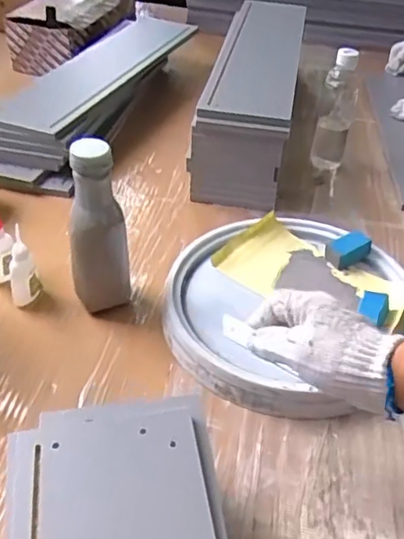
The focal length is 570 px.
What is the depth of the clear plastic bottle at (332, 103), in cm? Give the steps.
Edges: (347, 47), (324, 174)
Actual span ≈ 20.7 cm
Span in the image = √((347 - 324)² + (174 - 47)²) = 129 px
Depth = focal length · actual span / span in the image = 570 · 20.7 / 129 = 91.5 cm
